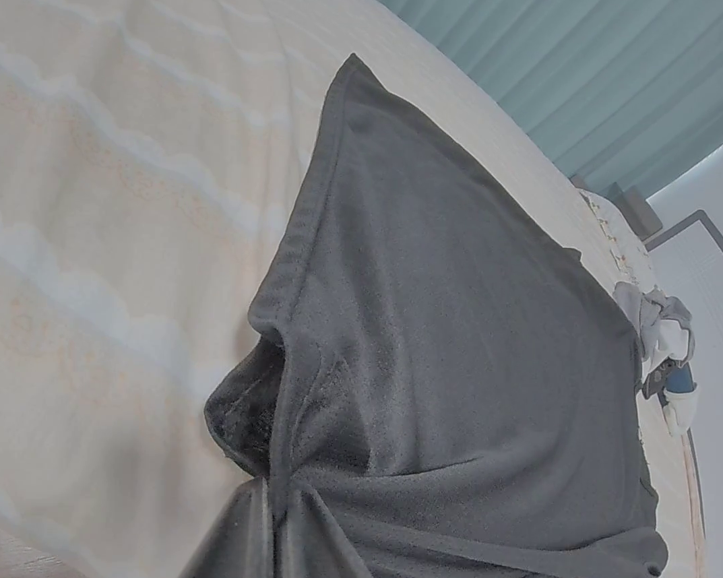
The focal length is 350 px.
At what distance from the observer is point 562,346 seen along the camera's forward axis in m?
0.342

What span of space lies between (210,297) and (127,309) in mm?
32

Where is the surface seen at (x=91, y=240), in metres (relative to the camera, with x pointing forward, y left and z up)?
(0.098, 0.092, 0.019)

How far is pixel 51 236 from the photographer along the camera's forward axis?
8.8 cm

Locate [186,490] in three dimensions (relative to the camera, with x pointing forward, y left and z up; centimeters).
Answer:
(8.9, 5.2, -6.3)

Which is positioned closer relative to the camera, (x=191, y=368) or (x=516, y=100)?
(x=191, y=368)

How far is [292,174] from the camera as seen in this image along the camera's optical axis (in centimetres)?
18.9

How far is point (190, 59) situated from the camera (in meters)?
0.187

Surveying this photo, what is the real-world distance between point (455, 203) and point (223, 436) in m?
0.276

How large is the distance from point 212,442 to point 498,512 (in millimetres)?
170

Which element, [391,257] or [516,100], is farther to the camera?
[516,100]

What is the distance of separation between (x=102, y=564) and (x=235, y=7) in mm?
419

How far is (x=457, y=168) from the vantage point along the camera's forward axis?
0.359m

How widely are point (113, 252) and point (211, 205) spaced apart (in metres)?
0.051

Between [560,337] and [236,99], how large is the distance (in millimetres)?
363

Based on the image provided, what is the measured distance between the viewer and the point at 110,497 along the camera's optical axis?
74 mm

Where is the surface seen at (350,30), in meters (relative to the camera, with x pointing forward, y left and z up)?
(0.478, -0.003, 0.397)

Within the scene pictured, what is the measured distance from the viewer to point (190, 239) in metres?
0.127

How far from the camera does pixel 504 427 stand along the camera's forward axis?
0.690 ft

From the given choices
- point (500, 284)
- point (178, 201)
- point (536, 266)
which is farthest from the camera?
point (536, 266)

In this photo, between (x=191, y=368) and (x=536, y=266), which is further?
(x=536, y=266)

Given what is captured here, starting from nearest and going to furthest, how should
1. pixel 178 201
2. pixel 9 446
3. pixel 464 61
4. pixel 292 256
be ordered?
pixel 9 446 < pixel 178 201 < pixel 292 256 < pixel 464 61

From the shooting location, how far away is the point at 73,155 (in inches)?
4.15
